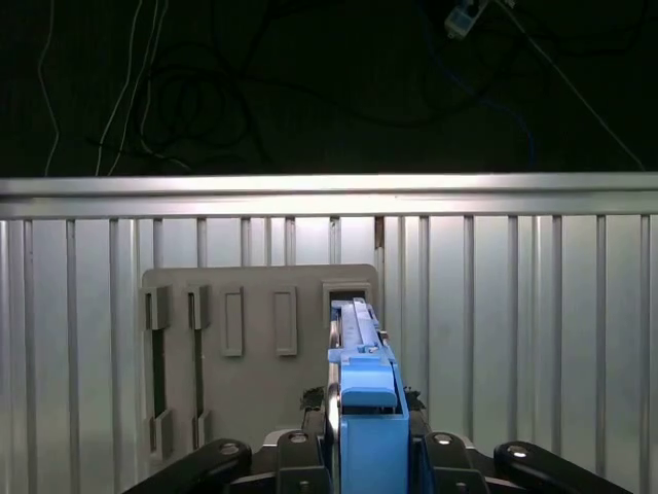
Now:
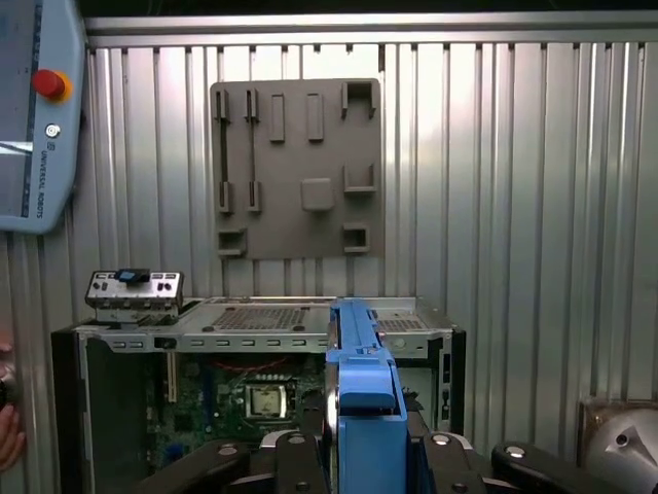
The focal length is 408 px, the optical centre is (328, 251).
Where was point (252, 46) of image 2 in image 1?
[201, 218]
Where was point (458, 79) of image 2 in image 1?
[484, 263]
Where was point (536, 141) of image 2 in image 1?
[593, 346]
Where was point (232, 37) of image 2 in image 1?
[175, 206]
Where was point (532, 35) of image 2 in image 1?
[582, 204]
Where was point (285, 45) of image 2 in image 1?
[246, 217]
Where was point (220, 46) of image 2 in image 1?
[157, 218]
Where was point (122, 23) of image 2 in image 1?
[25, 186]
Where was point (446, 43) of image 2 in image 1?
[468, 215]
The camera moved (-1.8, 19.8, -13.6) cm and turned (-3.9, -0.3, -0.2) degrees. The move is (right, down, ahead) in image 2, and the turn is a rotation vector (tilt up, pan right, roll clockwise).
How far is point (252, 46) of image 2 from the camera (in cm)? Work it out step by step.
Same point in image 1: (201, 218)
Lens distortion: small
With the camera's turn undone = (201, 218) rotated by (3.9, 0.3, 0.2) degrees = (203, 189)
Parallax in y = 189 - 46 = 143 px
Pixels from centre = 189 - 251 = -62 px
Depth = (focal length · move down - pixels from centre · move ahead) / parallax = (408 · 19.8 - (-62) · (-13.6)) / 143 = (8078.4 - 843.2) / 143 = 7235.2 / 143 = 50.6 cm
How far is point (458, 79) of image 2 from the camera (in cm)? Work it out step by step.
Same point in image 1: (484, 263)
Lens distortion: small
With the camera's turn undone = (484, 263) rotated by (3.9, 0.3, 0.2) degrees = (487, 236)
Parallax in y = 236 - 79 = 157 px
Pixels from centre = 236 - 251 = -15 px
Depth = (focal length · move down - pixels from centre · move ahead) / parallax = (408 · 19.8 - (-15) · (-13.6)) / 157 = (8078.4 - 204) / 157 = 7874.4 / 157 = 50.2 cm
